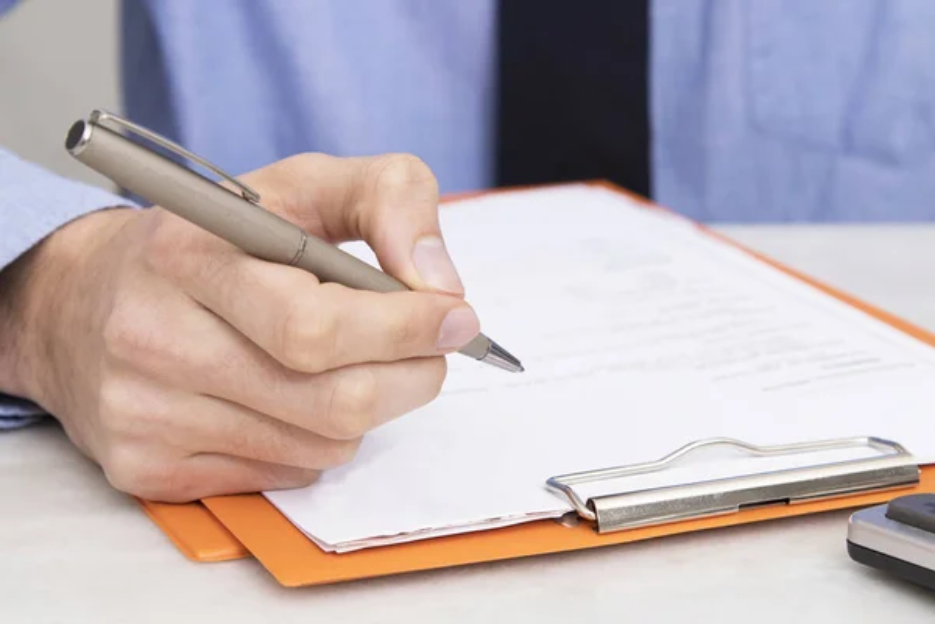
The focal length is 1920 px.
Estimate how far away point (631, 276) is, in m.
0.73
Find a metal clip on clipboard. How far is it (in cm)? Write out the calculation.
Pixel: (739, 487)
Endpoints: (552, 490), (917, 465)
Apparent size = sqrt((917 - 552)^2 + (490 - 465)^2) = 366 px
Physical size ≈ 10.4 cm
Depth = focal length * physical size / apparent size = 1920 * 10.4 / 366 = 54.6 cm
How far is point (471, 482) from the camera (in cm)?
55.3
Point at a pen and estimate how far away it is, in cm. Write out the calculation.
Pixel: (231, 211)
Endpoints: (72, 127), (521, 367)
Apparent size = sqrt((521 - 72)^2 + (367 - 127)^2) = 509 px
Physical size ≈ 13.6 cm
Depth = focal length * physical size / apparent size = 1920 * 13.6 / 509 = 51.3 cm
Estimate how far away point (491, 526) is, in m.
0.53
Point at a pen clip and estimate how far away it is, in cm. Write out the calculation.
Pixel: (173, 148)
Endpoints: (95, 109), (259, 195)
Apparent size = sqrt((259 - 95)^2 + (195 - 109)^2) = 185 px
Physical size ≈ 4.9 cm
Depth = focal length * physical size / apparent size = 1920 * 4.9 / 185 = 50.9 cm
